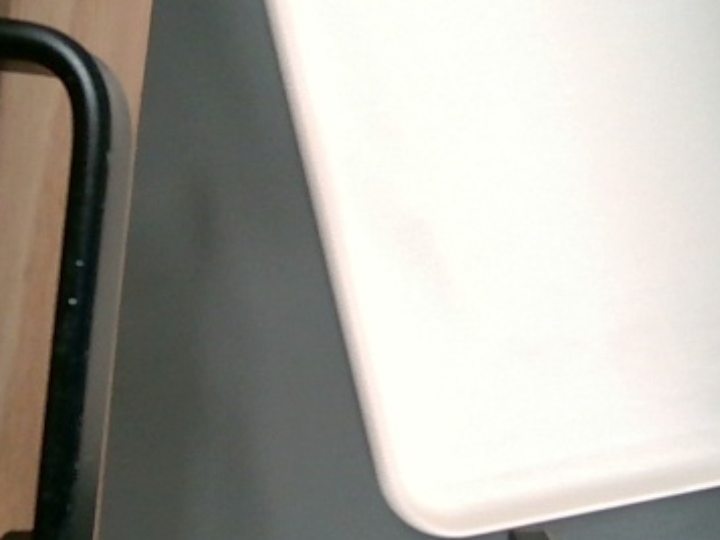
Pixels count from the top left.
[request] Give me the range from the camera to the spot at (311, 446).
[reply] 39.6 centimetres.
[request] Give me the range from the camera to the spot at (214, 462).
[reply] 39.9 centimetres.
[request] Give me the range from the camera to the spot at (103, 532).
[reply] 40.3 centimetres.
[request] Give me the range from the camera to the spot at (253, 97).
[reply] 39.7 centimetres.
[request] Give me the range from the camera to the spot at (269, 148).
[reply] 39.7 centimetres.
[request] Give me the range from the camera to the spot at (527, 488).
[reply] 38.8 centimetres.
